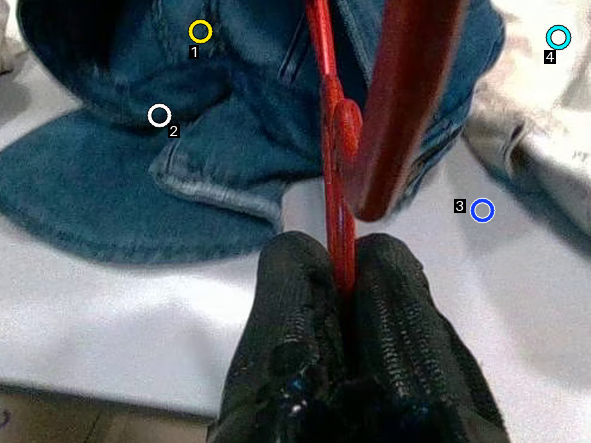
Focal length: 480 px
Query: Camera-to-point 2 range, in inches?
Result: Approx. 11.7 in.
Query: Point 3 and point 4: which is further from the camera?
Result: Point 4.
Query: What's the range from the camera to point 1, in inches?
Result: Approx. 10.4 in.
